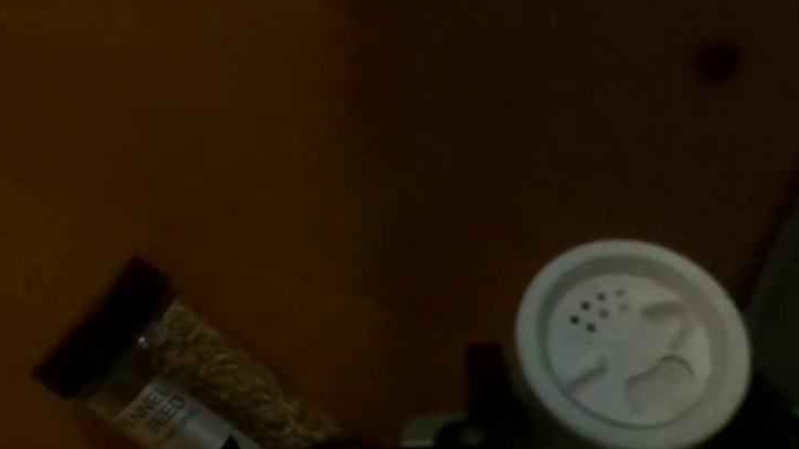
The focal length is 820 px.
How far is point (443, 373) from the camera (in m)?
0.281
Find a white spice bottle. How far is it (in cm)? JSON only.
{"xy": [631, 353], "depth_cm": 14.2}
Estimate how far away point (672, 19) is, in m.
0.241
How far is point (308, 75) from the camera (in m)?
0.234
